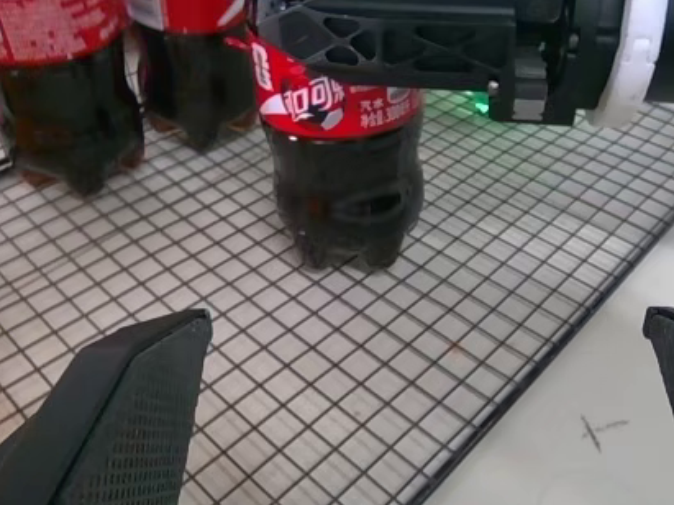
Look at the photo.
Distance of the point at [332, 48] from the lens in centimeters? It's roughly 18.7 cm from the lens.
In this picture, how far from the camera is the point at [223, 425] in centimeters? The camera is 22.4 cm from the point at [223, 425].
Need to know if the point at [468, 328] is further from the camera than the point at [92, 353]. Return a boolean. True
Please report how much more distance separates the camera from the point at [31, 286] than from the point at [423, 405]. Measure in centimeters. 4.8 cm more distance.
